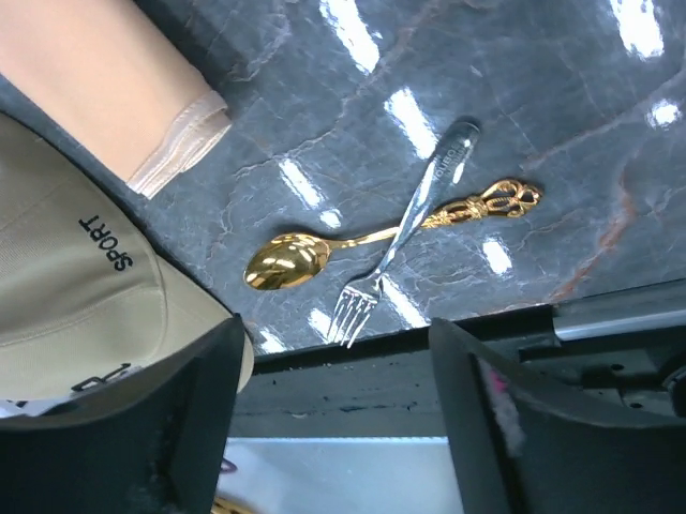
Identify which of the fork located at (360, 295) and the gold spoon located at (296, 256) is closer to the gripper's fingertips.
gold spoon
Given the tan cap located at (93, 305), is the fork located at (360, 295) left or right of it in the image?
right
